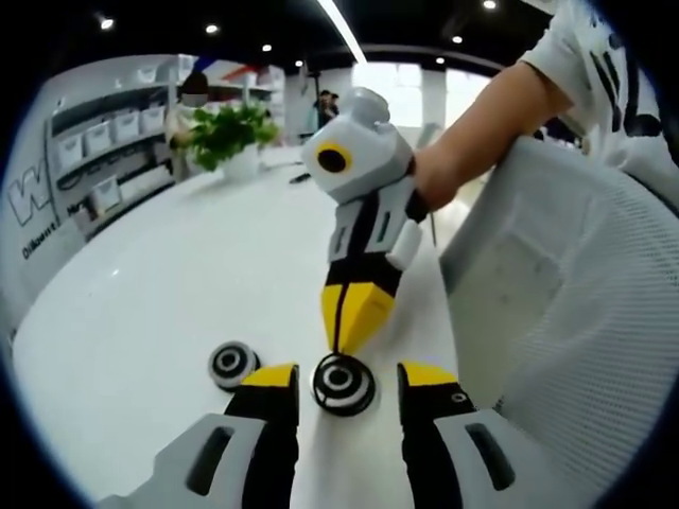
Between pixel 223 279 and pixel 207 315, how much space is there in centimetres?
6.2

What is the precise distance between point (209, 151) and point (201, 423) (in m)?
0.804

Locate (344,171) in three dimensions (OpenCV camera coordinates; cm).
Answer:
(-0.1, -6.8, 16.2)

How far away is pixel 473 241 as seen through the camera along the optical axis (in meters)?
0.247

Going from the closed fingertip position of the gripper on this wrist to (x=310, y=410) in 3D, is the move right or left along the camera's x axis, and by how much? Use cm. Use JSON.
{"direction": "left", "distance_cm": 2.8}

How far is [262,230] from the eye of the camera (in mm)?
363

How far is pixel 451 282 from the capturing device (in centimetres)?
27.3

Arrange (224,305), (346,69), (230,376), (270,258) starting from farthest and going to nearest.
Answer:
(346,69) > (270,258) > (224,305) > (230,376)

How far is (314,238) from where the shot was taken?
1.095 feet

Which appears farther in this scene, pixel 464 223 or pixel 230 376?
pixel 464 223

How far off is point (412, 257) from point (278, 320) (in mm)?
137

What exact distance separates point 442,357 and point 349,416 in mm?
90

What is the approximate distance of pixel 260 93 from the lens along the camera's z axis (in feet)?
9.636

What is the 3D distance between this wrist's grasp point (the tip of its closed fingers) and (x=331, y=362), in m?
0.033

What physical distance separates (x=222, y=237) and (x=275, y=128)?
508mm

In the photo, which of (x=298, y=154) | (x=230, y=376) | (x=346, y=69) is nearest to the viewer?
(x=230, y=376)

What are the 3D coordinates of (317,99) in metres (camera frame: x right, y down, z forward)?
(-0.252, -1.482, 1.675)

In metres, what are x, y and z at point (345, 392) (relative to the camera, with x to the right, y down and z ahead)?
(0.000, 0.085, 0.127)

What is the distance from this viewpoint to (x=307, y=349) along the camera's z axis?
17.8 centimetres

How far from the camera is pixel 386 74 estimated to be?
135.95 inches

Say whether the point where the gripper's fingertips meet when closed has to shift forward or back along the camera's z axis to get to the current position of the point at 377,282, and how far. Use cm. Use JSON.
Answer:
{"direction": "forward", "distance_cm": 2.2}

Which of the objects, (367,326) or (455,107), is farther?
(455,107)

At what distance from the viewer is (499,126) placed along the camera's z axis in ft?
0.565

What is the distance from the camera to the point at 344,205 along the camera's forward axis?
0.203 meters

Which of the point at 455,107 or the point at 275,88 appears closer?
the point at 275,88

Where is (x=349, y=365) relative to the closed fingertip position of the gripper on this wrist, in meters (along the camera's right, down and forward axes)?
(-0.001, 0.012, 0.024)

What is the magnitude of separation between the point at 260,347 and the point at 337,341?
0.083 metres
